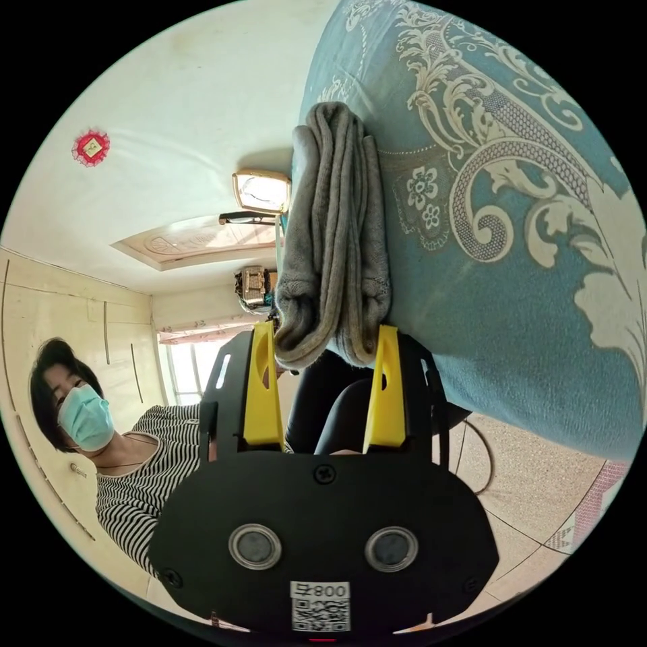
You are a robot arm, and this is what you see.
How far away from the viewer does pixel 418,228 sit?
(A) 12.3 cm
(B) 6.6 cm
(A)
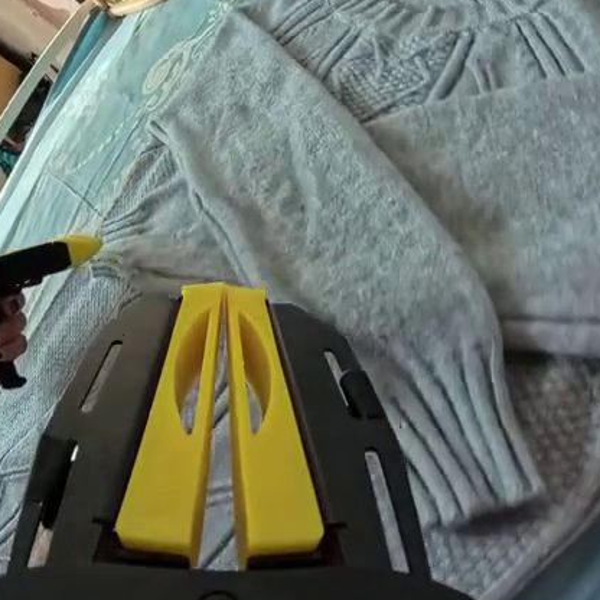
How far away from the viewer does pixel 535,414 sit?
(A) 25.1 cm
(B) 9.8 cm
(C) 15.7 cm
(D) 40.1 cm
(C)
